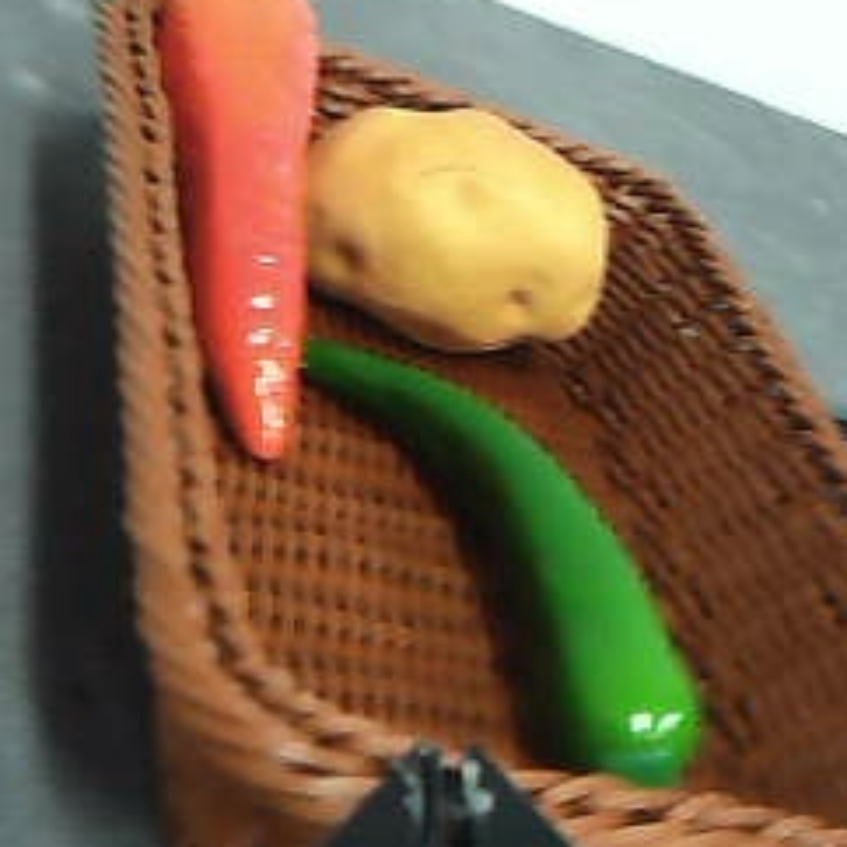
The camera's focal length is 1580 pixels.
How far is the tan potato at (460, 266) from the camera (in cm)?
44.6
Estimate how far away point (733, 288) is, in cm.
45.7
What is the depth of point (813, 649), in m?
0.37
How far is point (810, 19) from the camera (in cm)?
88.0
